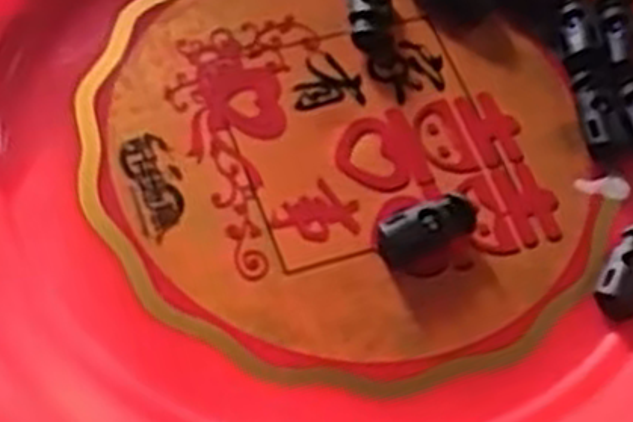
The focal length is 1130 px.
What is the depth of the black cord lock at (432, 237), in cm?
31.1
